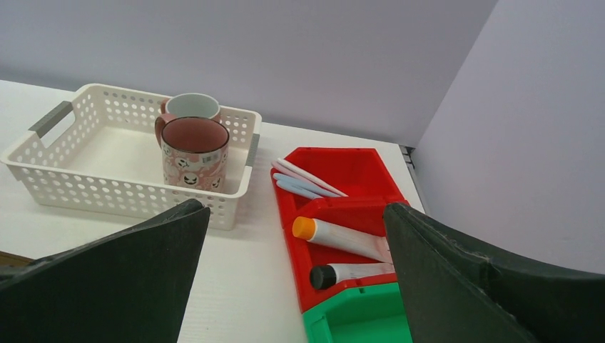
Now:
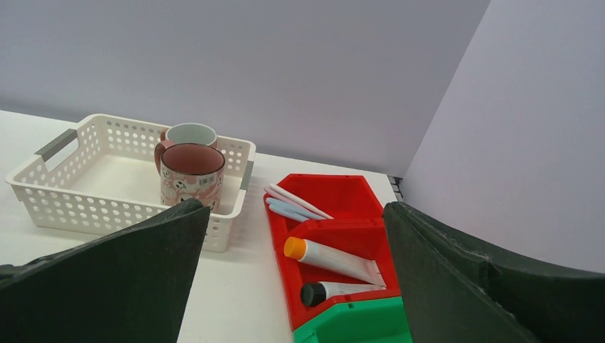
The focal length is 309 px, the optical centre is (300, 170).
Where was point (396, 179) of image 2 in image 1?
[408, 149]
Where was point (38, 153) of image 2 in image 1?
[33, 129]
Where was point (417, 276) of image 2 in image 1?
on the gripper
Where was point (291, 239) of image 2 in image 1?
[300, 219]
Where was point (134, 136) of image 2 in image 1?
[133, 107]
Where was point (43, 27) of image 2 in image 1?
out of view
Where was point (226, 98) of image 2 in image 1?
[229, 64]
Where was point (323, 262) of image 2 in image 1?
[333, 242]
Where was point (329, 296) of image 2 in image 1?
[339, 281]
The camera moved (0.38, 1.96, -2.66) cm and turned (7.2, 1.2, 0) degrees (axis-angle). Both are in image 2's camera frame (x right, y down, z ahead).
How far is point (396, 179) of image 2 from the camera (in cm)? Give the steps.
In image 1: (408, 149)
Lens distortion: small
With the camera's turn undone = (408, 149) rotated by (-7.2, -1.2, 0) degrees = (401, 188)
Disparity in y = 188 − 179 = 9 px, too small to triangulate
Depth by eye ≈ 77.1 cm
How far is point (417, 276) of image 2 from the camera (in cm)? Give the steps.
In image 1: it moves with the camera, so can't triangulate
Depth by eye ≈ 11.0 cm
